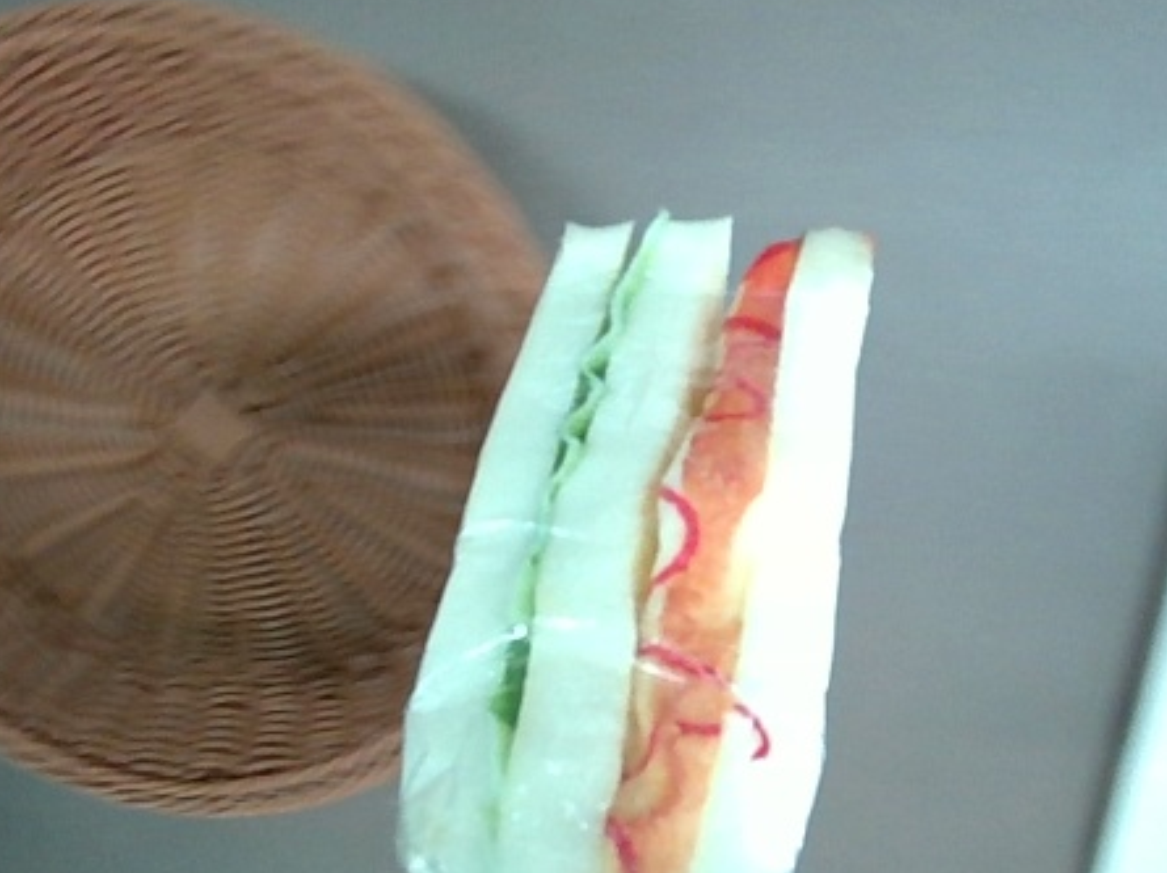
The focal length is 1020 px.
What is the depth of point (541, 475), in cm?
13.2
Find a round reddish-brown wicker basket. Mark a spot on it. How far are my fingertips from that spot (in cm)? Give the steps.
Where the fingertips would meet: at (610, 842), depth ≈ 16.3 cm
Round reddish-brown wicker basket: at (187, 292), depth ≈ 38.8 cm
Ahead = object depth − fingertip depth = 38.8 − 16.3 = 22.5 cm
Right of the fingertips ≈ -17.9 cm
Down from the fingertips ≈ -13.8 cm
Straight-line distance = √(ahead² + right² + down²) = √(22.5² + (-17.9)² + (-13.8)²) = 31.9 cm
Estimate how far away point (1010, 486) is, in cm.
41.1
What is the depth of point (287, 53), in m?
0.327
